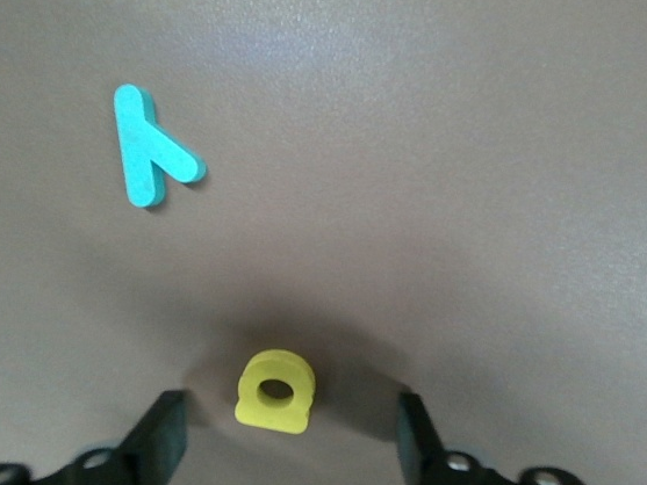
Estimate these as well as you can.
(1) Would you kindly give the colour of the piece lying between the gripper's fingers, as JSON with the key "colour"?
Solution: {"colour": "yellow"}
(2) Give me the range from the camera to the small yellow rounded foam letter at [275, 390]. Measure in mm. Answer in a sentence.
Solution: From where the picture was taken, the small yellow rounded foam letter at [275, 390] is about 150 mm away.
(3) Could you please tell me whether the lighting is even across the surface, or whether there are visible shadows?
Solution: The lighting is uneven, with soft dark shadows near the bottom of the photo and a faint glare at the top.
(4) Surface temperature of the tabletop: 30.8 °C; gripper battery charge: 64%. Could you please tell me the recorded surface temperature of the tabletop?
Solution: The recorded surface temperature of the tabletop is 30.8 °C.
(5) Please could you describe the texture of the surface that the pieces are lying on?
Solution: The surface has a fine, slightly pebbled texture with a soft sheen.
